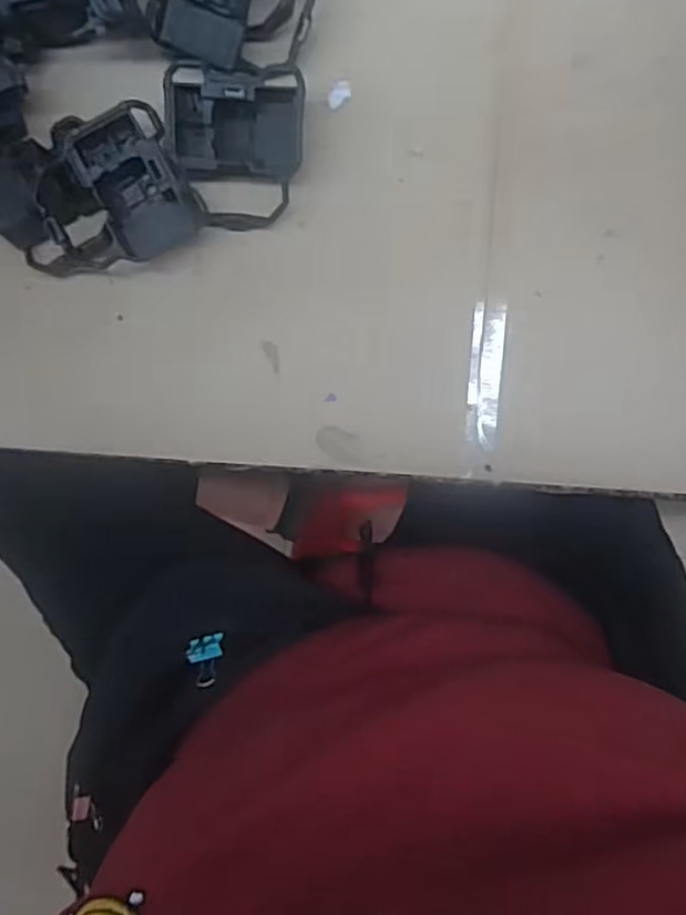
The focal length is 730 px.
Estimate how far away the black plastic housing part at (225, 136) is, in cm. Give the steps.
Endpoints: (233, 71), (233, 230)
Physical span ≈ 8.2 cm
Span in the image = 230 − 71 = 159 px
Depth = focal length × physical span / span in the image = 730 × 8.2 / 159 = 37.6 cm
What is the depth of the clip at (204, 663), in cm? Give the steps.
Endpoints: (204, 634), (204, 688)
Physical span ≈ 2.9 cm
Span in the image = 688 − 634 = 54 px
Depth = focal length × physical span / span in the image = 730 × 2.9 / 54 = 39.2 cm
